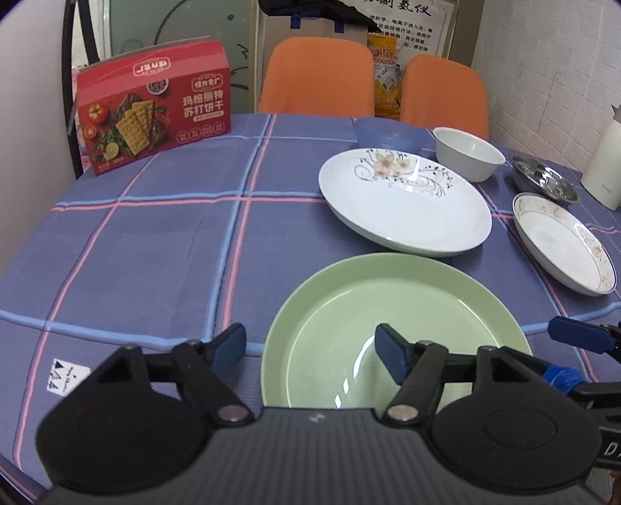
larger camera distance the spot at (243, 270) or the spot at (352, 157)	the spot at (352, 157)
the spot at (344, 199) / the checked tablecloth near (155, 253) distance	18.3cm
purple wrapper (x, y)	no purple wrapper visible
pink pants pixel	pink pants not visible
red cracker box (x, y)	(153, 121)
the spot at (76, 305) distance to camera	17.0cm
